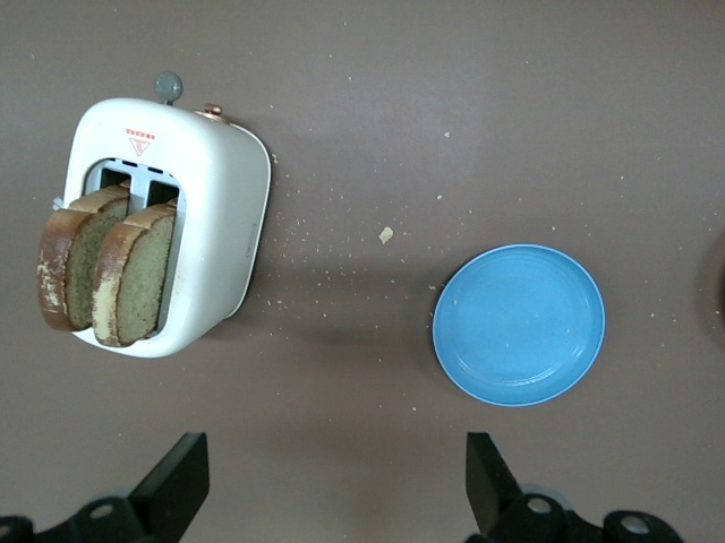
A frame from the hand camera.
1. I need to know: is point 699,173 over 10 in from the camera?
Yes.
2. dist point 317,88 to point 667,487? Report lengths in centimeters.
66.0 cm.
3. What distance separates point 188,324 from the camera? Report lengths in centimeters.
38.3 cm.
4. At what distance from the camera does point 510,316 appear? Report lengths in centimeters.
52.2 cm.
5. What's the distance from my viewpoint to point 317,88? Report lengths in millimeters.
485 mm.
